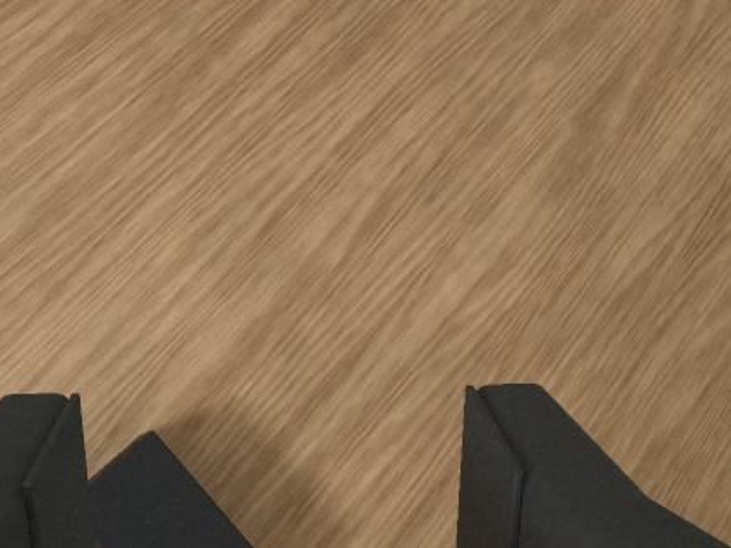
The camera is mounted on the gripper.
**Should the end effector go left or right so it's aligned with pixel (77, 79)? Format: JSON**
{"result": "left"}

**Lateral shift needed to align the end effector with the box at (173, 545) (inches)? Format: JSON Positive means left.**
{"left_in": 1.4}

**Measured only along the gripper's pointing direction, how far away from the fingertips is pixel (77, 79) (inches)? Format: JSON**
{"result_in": 11.1}

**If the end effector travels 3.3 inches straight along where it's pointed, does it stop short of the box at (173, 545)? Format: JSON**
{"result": true}

